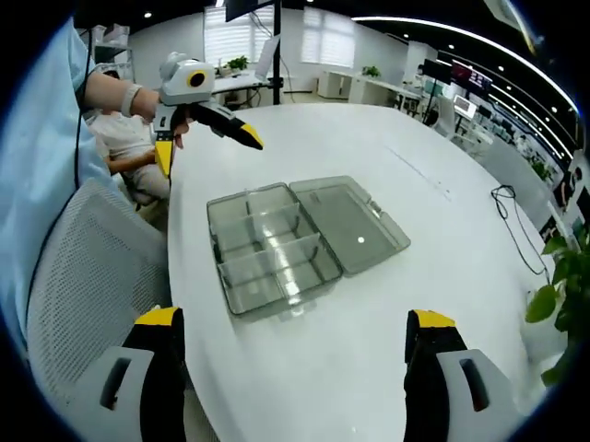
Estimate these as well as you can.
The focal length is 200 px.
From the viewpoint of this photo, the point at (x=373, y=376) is 14.8 cm away.
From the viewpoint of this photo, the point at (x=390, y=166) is 42.4 cm away.
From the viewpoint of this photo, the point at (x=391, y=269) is 23.8 cm away.
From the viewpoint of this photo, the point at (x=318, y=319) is 19.4 cm away.
